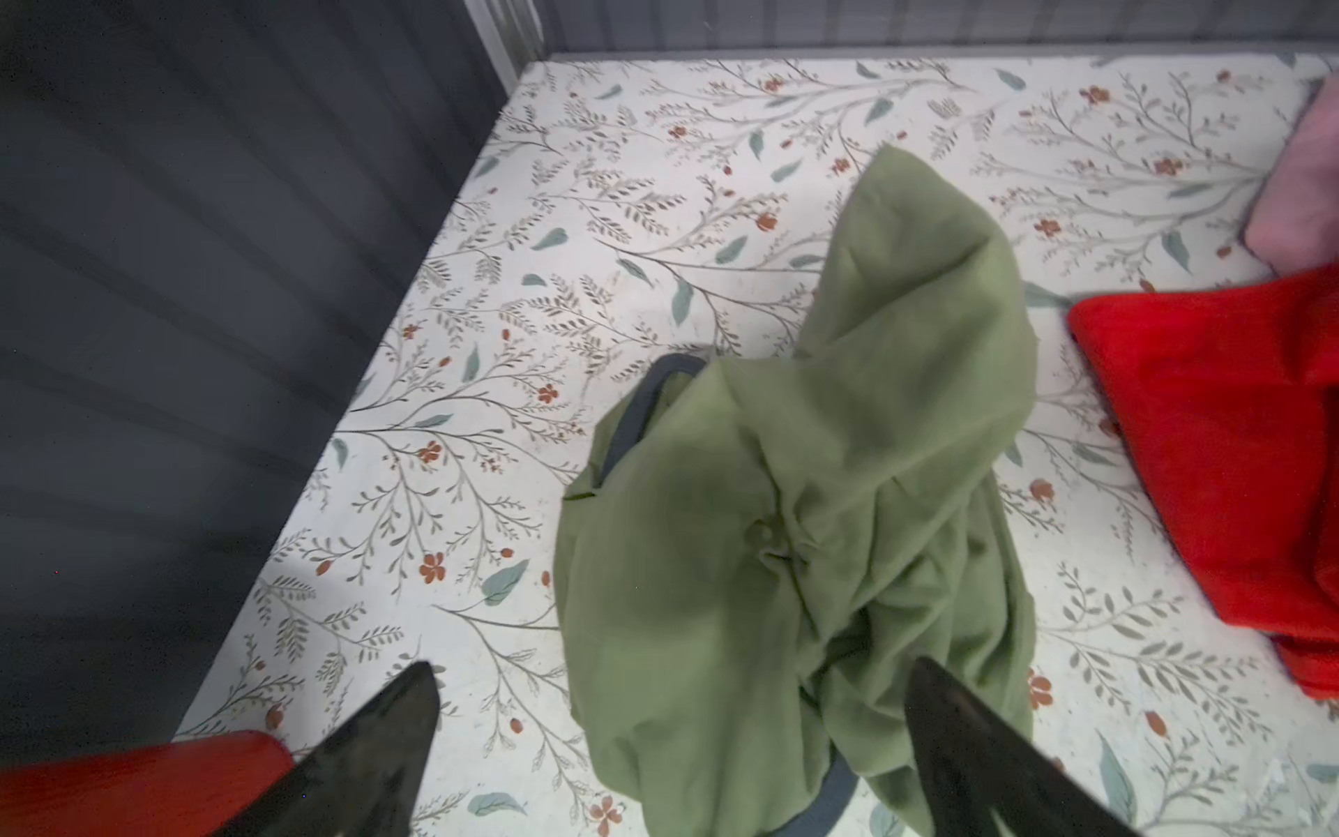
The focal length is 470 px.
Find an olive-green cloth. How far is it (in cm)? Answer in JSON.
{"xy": [788, 547], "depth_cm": 18.2}
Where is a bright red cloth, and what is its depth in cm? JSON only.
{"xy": [1215, 367], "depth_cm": 24.4}
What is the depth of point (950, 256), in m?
0.135
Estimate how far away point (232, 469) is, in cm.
32.7
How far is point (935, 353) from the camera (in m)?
0.133
